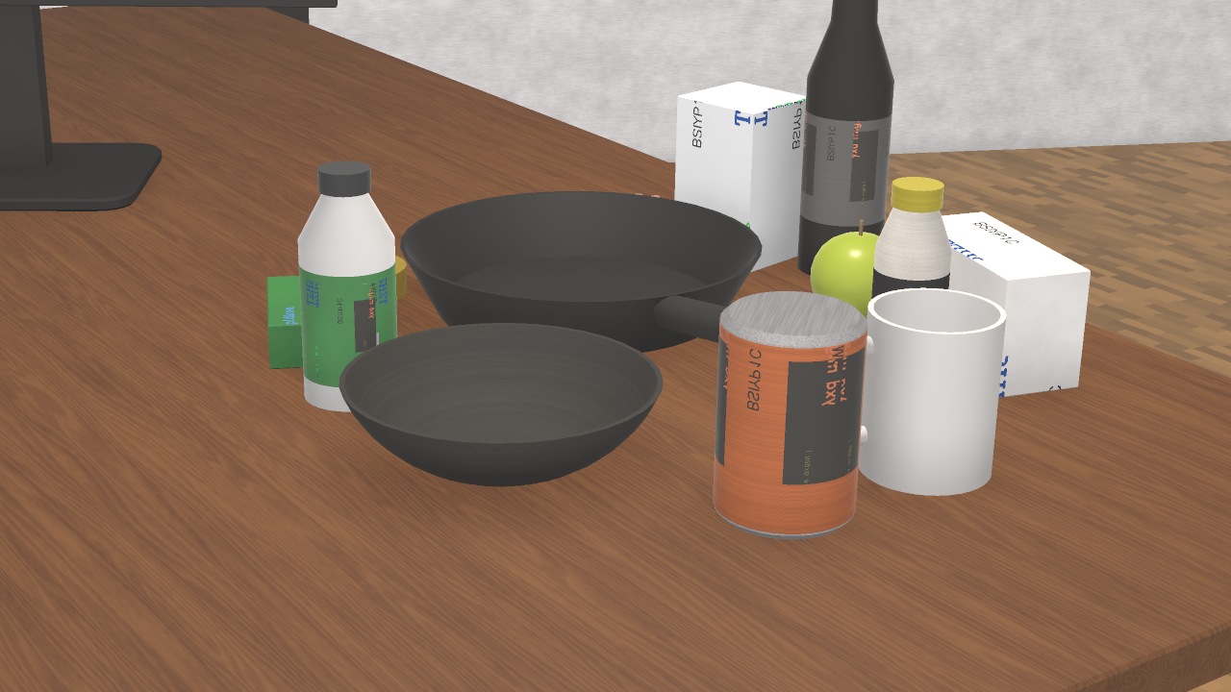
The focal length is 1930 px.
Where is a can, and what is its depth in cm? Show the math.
Pixel: (789, 413)
Edge pixels: (784, 539), (795, 291)
Size in the image = sqrt((795 - 784)**2 + (539 - 291)**2) = 248 px
True size ~ 12.6 cm
Distance = focal length * true size / size in the image = 1930 * 12.6 / 248 = 98.1 cm
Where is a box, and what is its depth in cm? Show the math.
Pixel: (744, 160)
Edge pixels: (675, 173), (800, 180)
Size in the image = sqrt((800 - 675)**2 + (180 - 173)**2) = 125 px
True size ~ 8.9 cm
Distance = focal length * true size / size in the image = 1930 * 8.9 / 125 = 137.4 cm
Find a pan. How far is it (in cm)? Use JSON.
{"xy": [585, 264], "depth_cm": 136.9}
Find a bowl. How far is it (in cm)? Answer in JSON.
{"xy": [501, 400], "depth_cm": 111.6}
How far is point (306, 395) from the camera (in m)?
1.14
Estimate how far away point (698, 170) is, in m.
1.38
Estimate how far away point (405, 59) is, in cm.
406.7
